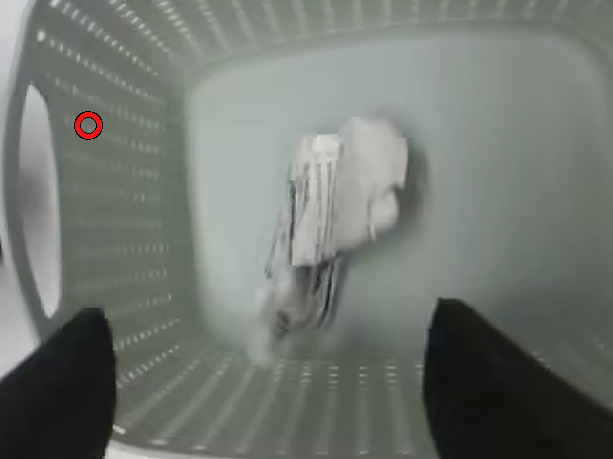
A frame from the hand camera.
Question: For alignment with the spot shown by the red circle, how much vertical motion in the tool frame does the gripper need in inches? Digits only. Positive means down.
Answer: -0.6

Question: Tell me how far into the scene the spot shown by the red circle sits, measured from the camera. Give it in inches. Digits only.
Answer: 8.2

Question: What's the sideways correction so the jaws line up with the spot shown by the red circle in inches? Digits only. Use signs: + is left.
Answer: 2.2

